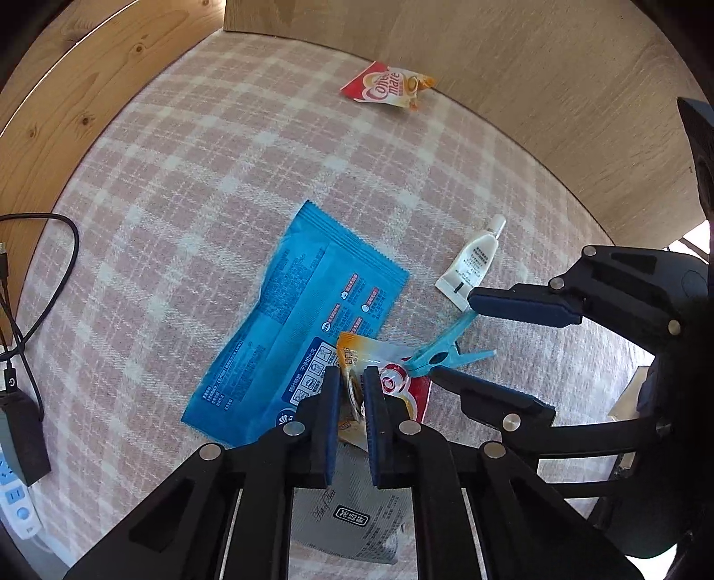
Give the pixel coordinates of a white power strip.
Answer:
(18, 509)

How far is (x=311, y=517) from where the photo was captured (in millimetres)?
126

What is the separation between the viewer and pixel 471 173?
0.603 ft

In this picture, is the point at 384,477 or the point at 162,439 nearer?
the point at 384,477

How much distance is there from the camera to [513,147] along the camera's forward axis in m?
0.20

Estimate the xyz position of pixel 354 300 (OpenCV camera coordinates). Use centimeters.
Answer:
(0.1, 0.0, 15.3)

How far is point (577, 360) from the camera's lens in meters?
0.18

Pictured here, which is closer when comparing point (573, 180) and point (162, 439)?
point (162, 439)

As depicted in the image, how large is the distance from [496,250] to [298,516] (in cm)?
21.9

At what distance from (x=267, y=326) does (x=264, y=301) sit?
13 millimetres

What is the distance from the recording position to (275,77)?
0.17 metres

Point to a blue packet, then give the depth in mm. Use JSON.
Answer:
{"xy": [304, 321], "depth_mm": 145}

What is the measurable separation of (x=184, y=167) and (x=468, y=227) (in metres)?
0.20

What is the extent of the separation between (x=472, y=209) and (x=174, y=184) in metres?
0.21

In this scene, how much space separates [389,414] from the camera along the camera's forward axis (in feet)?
0.29

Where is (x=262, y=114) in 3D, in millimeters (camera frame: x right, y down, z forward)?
(-66, -135, 159)

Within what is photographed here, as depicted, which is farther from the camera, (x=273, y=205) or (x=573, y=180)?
(x=573, y=180)

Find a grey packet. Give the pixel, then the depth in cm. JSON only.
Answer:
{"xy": [353, 518], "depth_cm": 13.1}

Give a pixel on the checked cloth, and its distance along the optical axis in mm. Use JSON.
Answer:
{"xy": [223, 179], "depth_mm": 149}

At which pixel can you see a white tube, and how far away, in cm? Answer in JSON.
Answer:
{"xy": [473, 263], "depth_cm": 16.9}

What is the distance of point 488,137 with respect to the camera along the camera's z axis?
19.7cm

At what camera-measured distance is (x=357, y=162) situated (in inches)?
6.54

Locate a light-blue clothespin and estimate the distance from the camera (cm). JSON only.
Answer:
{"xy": [446, 353], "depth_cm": 14.4}
